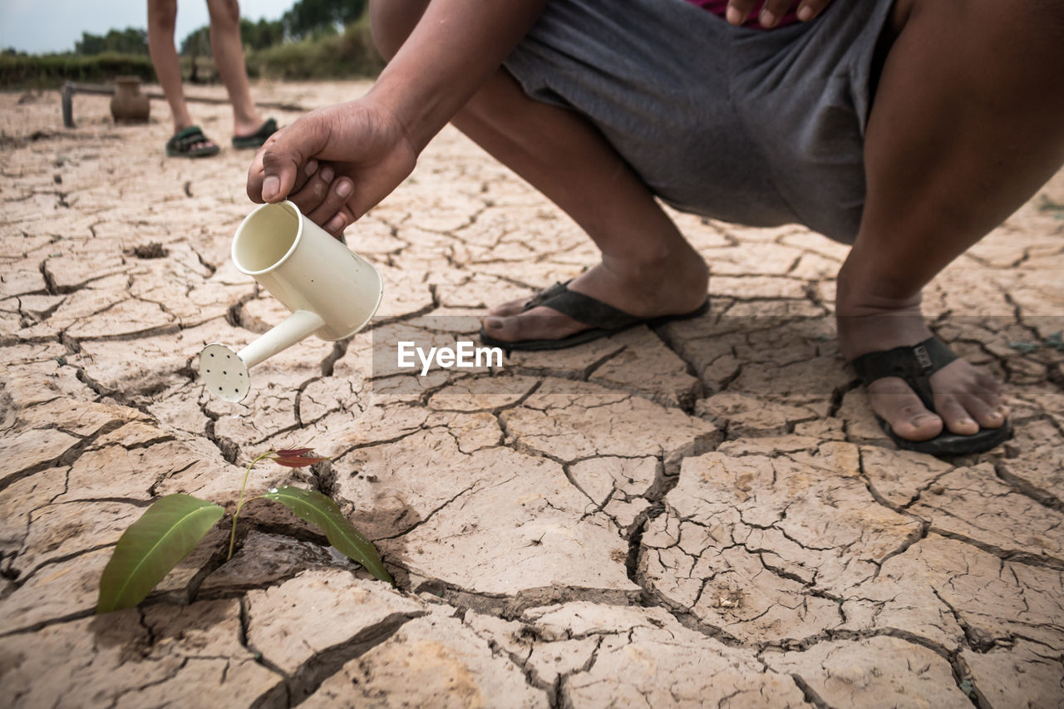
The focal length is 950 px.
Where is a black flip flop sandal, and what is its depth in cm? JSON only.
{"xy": [586, 315], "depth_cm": 108.0}
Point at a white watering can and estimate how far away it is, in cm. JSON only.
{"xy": [299, 287], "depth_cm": 76.1}
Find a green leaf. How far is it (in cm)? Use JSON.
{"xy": [331, 526], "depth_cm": 72.9}
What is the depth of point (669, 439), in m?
0.938
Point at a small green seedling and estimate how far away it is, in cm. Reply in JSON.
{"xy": [200, 516], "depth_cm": 68.7}
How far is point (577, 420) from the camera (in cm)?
96.4
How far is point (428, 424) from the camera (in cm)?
94.6
